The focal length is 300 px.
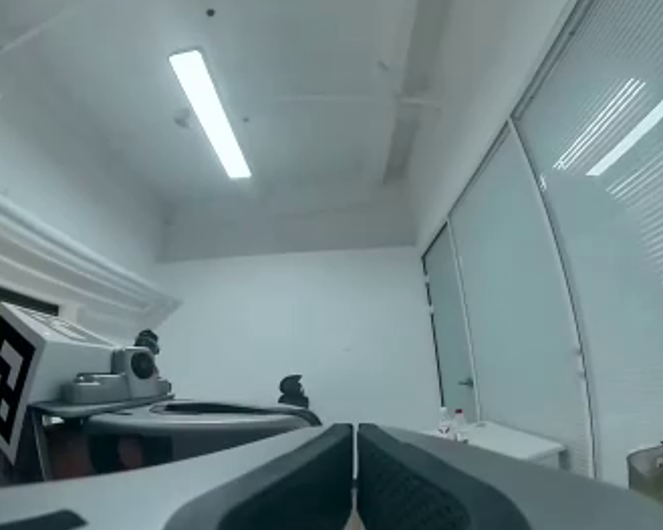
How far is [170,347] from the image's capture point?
3061mm

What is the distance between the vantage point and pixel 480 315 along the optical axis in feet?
6.209

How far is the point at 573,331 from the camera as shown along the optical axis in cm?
100.5

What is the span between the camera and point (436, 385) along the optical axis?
281.8 cm

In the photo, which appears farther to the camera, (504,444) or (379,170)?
(379,170)

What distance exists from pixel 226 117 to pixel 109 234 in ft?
5.752

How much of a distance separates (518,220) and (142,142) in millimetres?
3211

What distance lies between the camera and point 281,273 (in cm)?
327.3

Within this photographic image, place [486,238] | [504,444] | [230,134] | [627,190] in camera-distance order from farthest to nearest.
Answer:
1. [230,134]
2. [486,238]
3. [504,444]
4. [627,190]

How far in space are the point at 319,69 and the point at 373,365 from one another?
2728mm

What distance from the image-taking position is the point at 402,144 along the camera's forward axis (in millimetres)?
3144

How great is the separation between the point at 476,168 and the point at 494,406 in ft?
5.009

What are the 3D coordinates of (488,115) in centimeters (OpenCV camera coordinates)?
(90.8, -88.5, 156.5)

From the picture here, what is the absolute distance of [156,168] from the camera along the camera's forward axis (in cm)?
298.6

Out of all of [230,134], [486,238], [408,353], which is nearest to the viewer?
[486,238]

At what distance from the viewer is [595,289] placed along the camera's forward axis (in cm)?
91.0

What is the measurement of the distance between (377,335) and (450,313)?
32.58 inches

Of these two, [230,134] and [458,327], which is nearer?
[230,134]

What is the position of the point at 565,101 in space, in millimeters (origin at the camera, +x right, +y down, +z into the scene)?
(932, -674, 960)

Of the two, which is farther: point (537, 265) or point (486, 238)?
point (486, 238)

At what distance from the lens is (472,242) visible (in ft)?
6.496

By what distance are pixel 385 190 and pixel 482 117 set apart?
1.938 m

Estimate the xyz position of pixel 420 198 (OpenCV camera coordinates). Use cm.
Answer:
(91.1, -69.3, 304.6)
